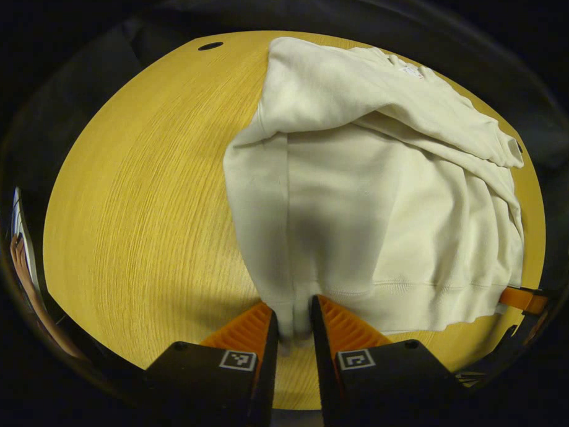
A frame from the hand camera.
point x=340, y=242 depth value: 133 mm
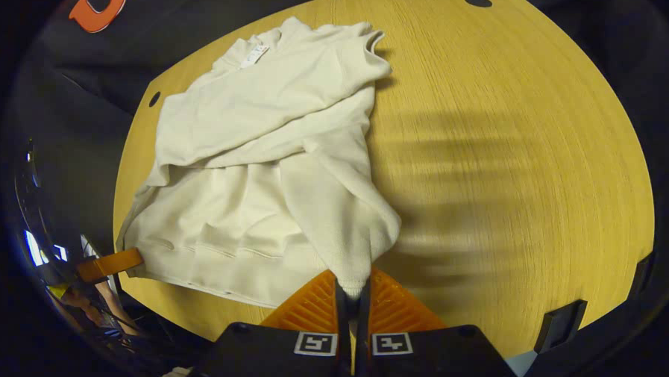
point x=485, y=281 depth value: 174 mm
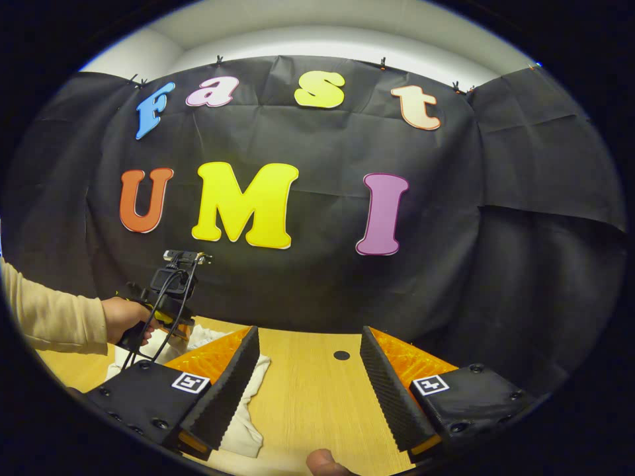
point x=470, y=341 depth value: 527 mm
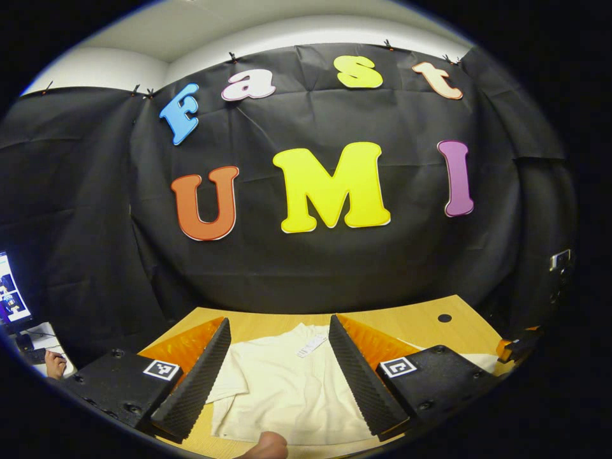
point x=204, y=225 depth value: 684 mm
